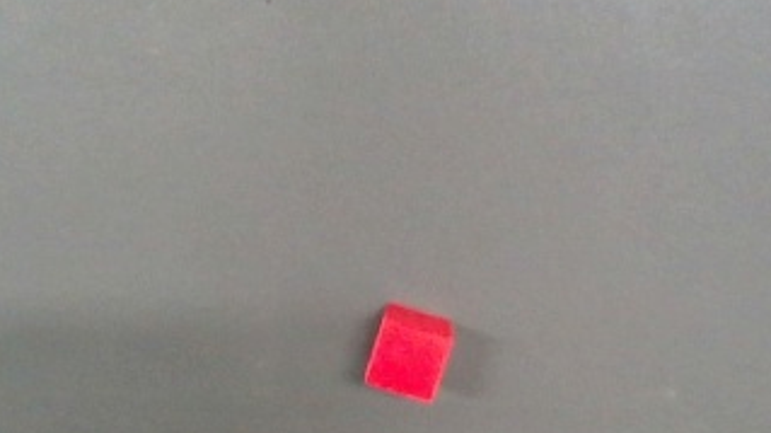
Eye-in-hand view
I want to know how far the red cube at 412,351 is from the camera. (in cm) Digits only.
46.4
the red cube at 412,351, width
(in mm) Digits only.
36
